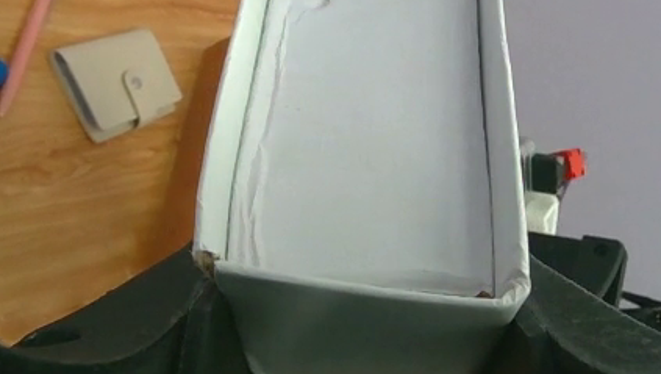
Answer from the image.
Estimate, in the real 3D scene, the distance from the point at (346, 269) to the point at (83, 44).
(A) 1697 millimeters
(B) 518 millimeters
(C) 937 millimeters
B
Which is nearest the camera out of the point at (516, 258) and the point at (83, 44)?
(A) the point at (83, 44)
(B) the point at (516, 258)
B
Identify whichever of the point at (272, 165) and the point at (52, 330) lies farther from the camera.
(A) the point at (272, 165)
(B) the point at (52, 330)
A
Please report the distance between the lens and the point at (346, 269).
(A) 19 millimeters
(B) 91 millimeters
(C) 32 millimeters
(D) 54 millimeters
B
